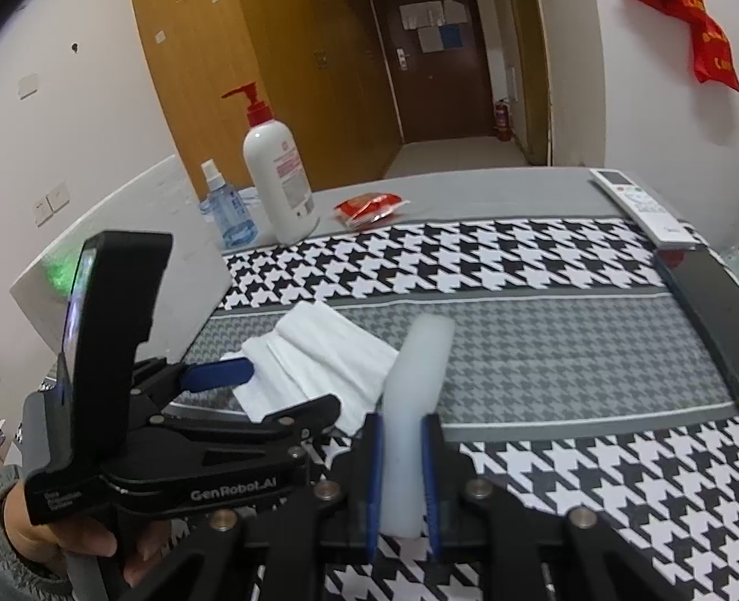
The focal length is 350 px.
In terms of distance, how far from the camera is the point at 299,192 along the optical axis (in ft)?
1.251

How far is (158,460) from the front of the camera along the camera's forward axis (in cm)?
9.8

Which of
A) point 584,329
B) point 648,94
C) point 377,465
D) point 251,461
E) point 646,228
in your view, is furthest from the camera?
point 648,94

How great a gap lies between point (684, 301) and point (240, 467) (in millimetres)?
297

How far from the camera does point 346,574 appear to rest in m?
0.122

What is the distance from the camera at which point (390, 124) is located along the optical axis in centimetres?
311.7

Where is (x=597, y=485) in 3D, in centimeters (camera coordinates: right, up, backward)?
(10.9, -8.7, -11.9)

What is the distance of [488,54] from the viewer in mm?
2704

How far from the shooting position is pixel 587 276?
0.232 m

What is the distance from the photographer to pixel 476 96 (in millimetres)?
3043

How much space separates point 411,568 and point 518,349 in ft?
0.468

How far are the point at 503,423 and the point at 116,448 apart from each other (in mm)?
182

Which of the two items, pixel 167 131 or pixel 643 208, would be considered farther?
pixel 167 131

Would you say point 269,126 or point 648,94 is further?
point 648,94

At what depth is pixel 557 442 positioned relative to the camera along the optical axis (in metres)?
0.145

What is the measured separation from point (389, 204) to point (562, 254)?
19.1cm

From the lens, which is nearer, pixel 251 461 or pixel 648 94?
pixel 251 461

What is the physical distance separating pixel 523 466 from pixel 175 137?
1865mm

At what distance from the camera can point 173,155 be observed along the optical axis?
272mm

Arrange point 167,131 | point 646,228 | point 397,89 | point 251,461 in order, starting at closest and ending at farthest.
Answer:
point 251,461 < point 646,228 < point 167,131 < point 397,89

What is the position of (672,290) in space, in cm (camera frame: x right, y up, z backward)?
(23.5, 1.6, -19.1)

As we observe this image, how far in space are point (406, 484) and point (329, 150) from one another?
1.924 metres

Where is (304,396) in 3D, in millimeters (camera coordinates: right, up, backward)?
(-42, -60, -211)
